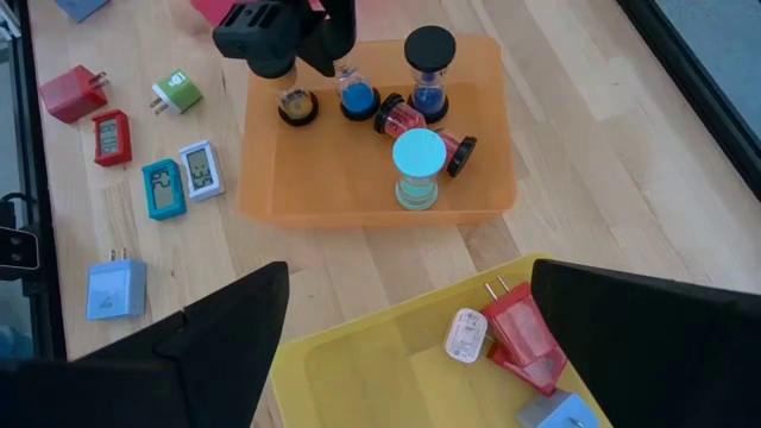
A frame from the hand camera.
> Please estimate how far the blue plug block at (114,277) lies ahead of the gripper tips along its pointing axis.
~24.0 centimetres
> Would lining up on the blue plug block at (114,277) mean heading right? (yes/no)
No
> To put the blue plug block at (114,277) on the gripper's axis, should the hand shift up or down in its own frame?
Down
